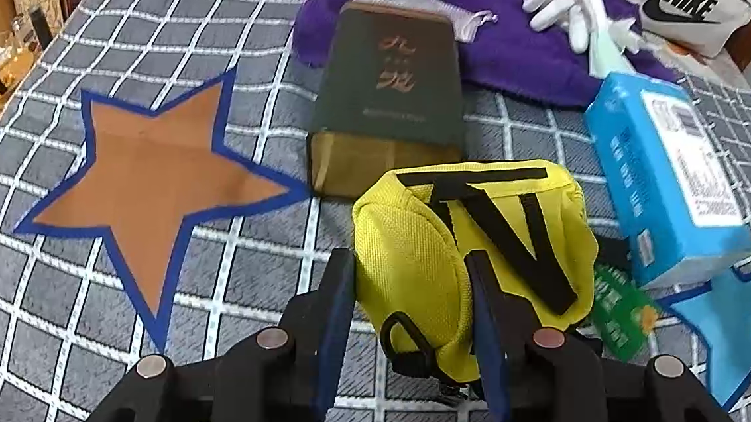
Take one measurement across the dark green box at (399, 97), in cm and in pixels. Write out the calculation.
True size ≈ 7.8 cm
Edge pixels: (315, 99), (462, 96)
Size in the image = sqrt((462 - 315)^2 + (99 - 96)^2) = 147 px
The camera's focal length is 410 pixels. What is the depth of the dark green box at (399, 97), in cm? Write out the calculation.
Depth = focal length * true size / size in the image = 410 * 7.8 / 147 = 21.8 cm
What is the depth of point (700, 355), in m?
0.205
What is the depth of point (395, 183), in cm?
12.2
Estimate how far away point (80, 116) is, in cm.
22.2
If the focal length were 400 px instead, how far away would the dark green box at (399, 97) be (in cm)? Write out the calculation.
Depth = focal length * true size / size in the image = 400 * 7.8 / 147 = 21.2 cm
